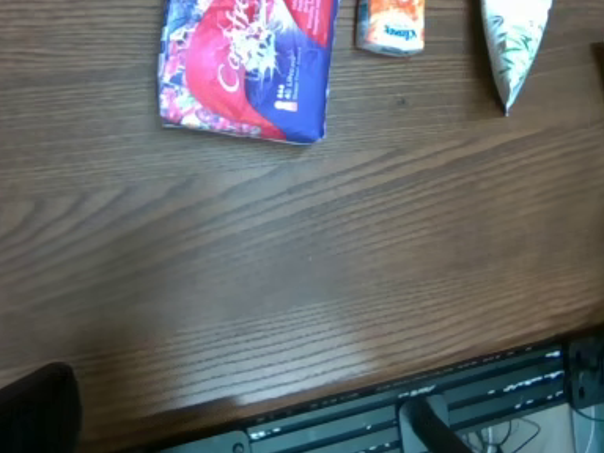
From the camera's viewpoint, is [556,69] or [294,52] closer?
[294,52]

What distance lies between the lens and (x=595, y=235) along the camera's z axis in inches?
19.37

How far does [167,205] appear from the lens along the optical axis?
412 millimetres

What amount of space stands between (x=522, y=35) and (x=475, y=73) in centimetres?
5.8

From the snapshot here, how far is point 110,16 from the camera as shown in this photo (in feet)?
1.294

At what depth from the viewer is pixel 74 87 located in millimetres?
393

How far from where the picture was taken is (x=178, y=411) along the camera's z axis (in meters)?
0.426

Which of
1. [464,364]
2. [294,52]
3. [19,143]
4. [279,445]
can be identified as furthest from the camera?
[464,364]

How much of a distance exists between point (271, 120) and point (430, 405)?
0.926 feet

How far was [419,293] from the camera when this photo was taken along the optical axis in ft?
1.507

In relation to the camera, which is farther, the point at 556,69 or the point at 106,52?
the point at 556,69

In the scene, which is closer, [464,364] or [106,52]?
[106,52]

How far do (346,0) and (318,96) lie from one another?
0.380ft

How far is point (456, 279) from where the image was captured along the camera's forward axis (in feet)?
1.528

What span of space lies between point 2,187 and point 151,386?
0.188 meters

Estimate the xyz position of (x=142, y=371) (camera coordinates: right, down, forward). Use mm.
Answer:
(-126, 115, 418)

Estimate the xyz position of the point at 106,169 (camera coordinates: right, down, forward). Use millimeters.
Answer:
(-149, -44, 401)

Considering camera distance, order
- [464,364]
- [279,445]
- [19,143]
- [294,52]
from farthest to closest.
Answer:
[464,364]
[279,445]
[19,143]
[294,52]

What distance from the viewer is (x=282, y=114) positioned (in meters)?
0.364

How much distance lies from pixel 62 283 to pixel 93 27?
0.196 m

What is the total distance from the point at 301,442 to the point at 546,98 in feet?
1.614

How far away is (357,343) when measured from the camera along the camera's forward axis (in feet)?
1.482

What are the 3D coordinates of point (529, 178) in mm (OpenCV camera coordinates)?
(218, -46, 473)
